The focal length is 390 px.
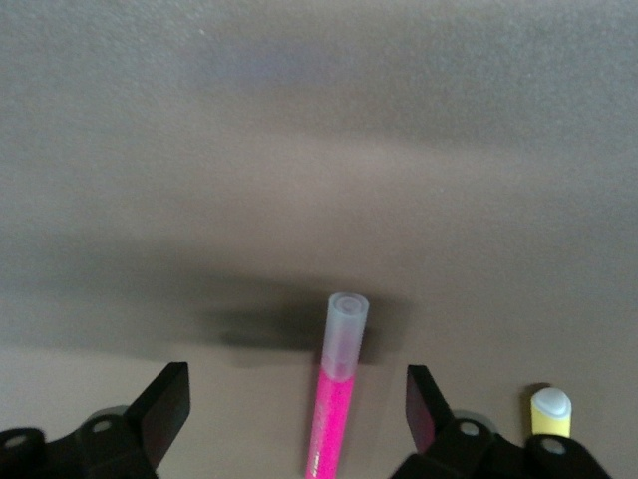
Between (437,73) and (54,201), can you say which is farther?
(54,201)

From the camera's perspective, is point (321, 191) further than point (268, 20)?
Yes

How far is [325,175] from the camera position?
0.13 m

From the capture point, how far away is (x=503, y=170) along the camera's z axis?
0.12 metres

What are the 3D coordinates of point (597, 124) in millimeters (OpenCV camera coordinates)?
(84, -36, 117)

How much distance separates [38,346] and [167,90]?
0.13 meters

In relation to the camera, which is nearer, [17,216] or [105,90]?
[105,90]

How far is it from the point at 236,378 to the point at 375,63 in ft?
0.46

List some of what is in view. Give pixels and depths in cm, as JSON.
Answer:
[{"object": "pink marker", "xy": [334, 405], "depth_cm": 16.9}]

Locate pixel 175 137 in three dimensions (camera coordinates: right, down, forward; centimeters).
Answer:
(-4.6, -3.4, 12.1)

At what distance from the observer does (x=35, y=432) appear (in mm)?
102

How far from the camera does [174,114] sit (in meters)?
0.12

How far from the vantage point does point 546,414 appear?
0.561 feet

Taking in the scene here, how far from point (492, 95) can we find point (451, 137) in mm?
16

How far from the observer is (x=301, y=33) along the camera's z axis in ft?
0.35

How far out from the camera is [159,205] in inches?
5.24

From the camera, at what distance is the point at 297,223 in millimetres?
136

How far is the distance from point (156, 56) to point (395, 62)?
0.225 ft
